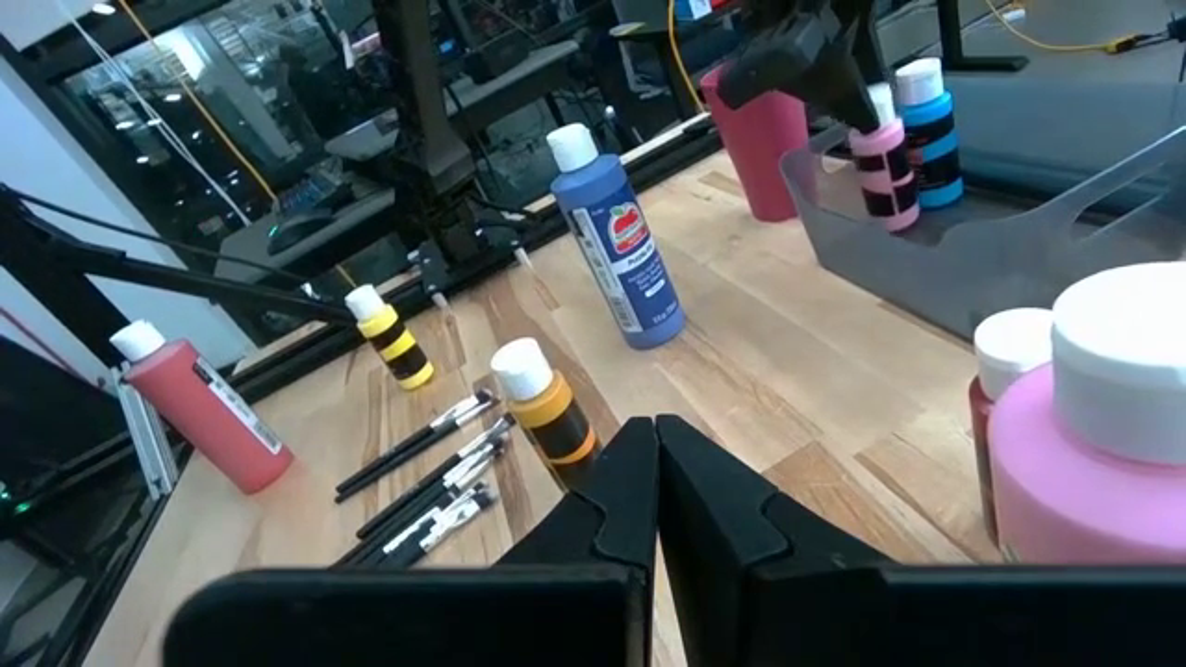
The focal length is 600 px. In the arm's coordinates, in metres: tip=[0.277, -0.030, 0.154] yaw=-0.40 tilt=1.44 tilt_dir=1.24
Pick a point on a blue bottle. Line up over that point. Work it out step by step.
Blue bottle: at (590, 186)
Going straight down, the gripper lands: below the image
Offset right in the image ≈ -0.035 m
Offset up in the image ≈ 0.296 m
Image right, in the arm's axes = (cos(yaw), sin(yaw)) = (cos(-0.40), sin(-0.40)) = (0.921, -0.389)
Image up, in the arm's axes = (-sin(yaw), cos(yaw)) = (0.389, 0.921)
Move = offset right × image right + offset up × image up = -0.035 × (0.921, -0.389) + 0.296 × (0.389, 0.921) = (0.083, 0.286) m
Goal = tip + move = (0.277, -0.030) + (0.083, 0.286) = (0.360, 0.256) m
Distance to move = √(0.083² + 0.286²) = 0.298 m
Lined up before moving (within 0.02 m)? 0.298 ≥ 0.02, so no
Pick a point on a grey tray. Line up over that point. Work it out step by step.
Grey tray: at (990, 256)
Going straight down, the gripper lands: below the image
Offset right in the image ≈ 0.142 m
Offset up in the image ≈ 0.187 m
Image right, in the arm's axes = (cos(yaw), sin(yaw)) = (cos(-0.40), sin(-0.40)) = (0.921, -0.389)
Image up, in the arm's axes = (-sin(yaw), cos(yaw)) = (0.389, 0.921)
Move = offset right × image right + offset up × image up = 0.142 × (0.921, -0.389) + 0.187 × (0.389, 0.921) = (0.204, 0.117) m
Goal = tip + move = (0.277, -0.030) + (0.204, 0.117) = (0.481, 0.087) m
Distance to move = √(0.204² + 0.117²) = 0.235 m
Lined up before moving (within 0.02 m)? 0.235 ≥ 0.02, so no
